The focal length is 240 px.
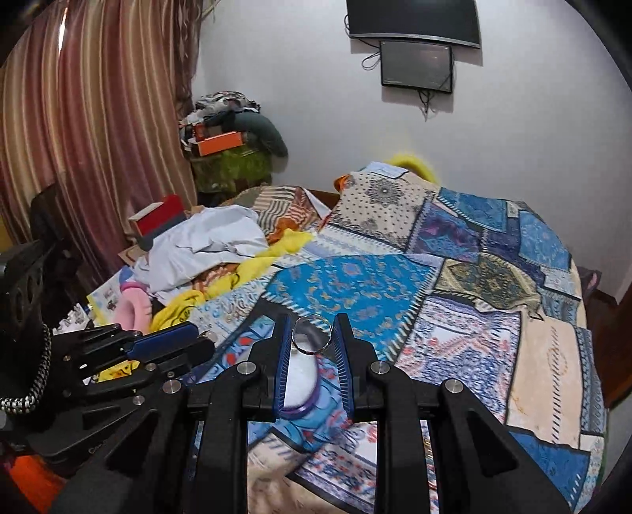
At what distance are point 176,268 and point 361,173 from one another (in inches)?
24.69

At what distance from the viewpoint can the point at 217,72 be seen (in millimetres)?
1486

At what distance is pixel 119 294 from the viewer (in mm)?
679

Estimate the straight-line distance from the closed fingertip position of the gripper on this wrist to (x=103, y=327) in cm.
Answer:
16.5

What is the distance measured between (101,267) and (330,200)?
1.551 meters

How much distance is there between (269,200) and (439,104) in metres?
1.078

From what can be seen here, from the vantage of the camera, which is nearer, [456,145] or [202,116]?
[456,145]

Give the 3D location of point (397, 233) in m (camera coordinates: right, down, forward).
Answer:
(0.223, -0.070, 0.577)

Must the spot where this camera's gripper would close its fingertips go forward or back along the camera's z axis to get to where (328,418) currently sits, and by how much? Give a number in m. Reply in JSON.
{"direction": "forward", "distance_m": 0.097}

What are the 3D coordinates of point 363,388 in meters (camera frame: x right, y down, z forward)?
(0.019, 0.042, 0.073)

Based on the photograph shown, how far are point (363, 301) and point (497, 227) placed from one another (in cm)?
56.5

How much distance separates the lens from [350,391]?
7.3 cm

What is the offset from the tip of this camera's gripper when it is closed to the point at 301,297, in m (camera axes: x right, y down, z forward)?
(-0.010, 0.015, 0.228)

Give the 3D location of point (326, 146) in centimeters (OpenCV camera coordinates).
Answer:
(12.1, -77.6, 151.2)

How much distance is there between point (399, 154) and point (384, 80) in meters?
0.464

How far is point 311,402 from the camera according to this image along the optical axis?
0.741ft

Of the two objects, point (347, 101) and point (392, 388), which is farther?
point (347, 101)

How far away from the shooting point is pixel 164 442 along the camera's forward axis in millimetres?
42

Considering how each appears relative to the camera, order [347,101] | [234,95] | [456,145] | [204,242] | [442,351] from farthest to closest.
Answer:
[234,95] → [347,101] → [456,145] → [204,242] → [442,351]

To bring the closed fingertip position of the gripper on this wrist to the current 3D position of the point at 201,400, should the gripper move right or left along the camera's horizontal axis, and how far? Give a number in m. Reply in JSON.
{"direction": "left", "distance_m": 0.035}

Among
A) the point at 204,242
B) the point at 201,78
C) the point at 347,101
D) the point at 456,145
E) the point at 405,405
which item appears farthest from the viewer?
the point at 201,78

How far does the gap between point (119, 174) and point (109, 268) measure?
2.133ft

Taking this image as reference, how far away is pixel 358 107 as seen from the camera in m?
1.246

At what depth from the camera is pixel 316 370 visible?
255 millimetres

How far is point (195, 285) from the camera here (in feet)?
2.182

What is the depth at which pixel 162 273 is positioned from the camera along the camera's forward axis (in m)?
0.677

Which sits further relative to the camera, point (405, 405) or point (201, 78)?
point (201, 78)
